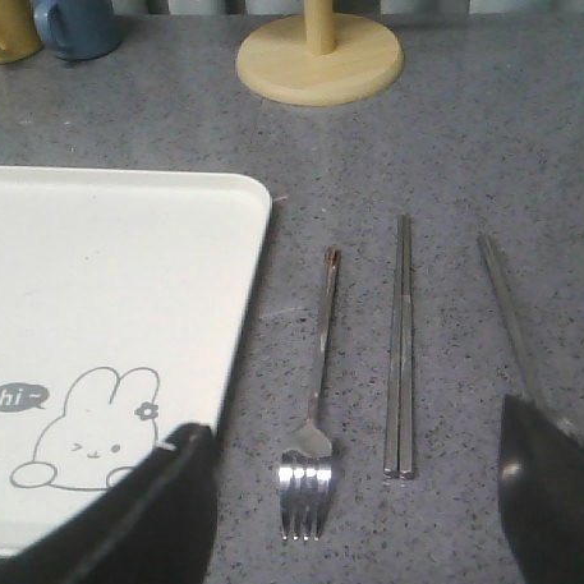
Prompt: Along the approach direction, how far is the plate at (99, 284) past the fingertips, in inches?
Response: about 10.4 inches

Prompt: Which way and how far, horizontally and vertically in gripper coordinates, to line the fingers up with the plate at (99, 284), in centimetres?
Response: left: 15.8 centimetres, down: 6.1 centimetres

